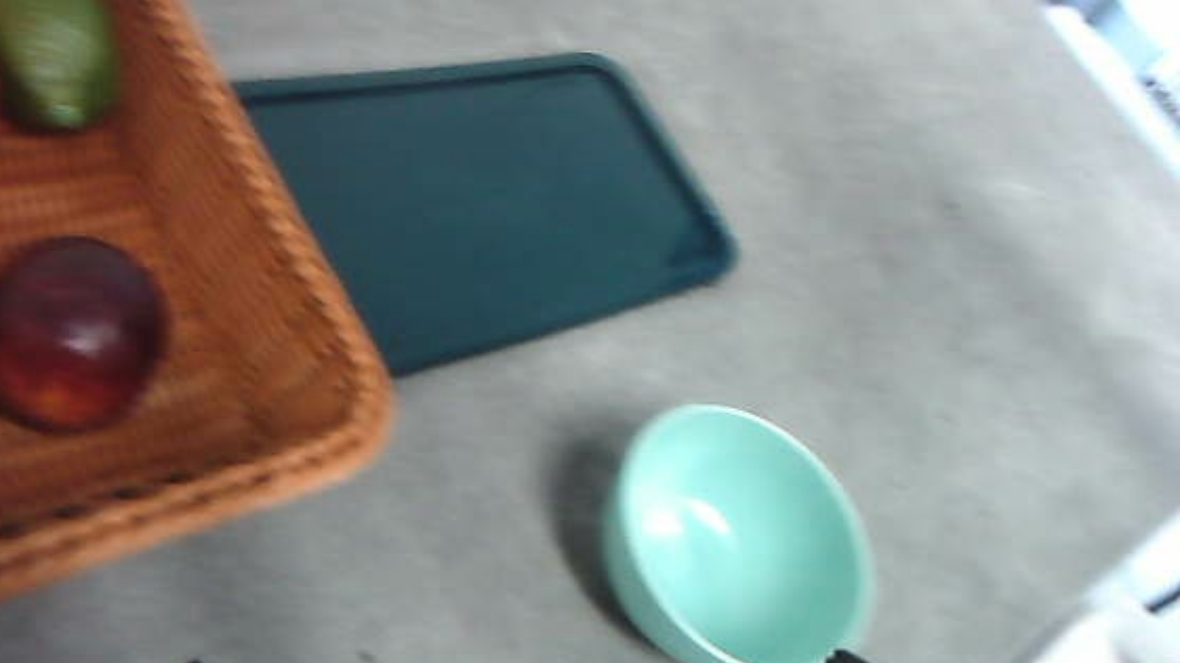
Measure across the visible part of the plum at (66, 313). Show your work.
Actual span ≈ 6.3 cm
Edge pixels: (66, 238), (66, 430)
Span in pixels = 430 - 238 = 192 px
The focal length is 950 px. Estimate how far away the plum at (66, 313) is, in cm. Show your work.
Distance = focal length * actual span / span in pixels = 950 * 6.3 / 192 = 31.2 cm
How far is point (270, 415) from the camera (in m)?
0.37
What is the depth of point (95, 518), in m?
0.28
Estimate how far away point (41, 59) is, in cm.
35.8
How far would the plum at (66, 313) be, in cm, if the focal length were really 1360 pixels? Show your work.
Distance = focal length * actual span / span in pixels = 1360 * 6.3 / 192 = 44.6 cm
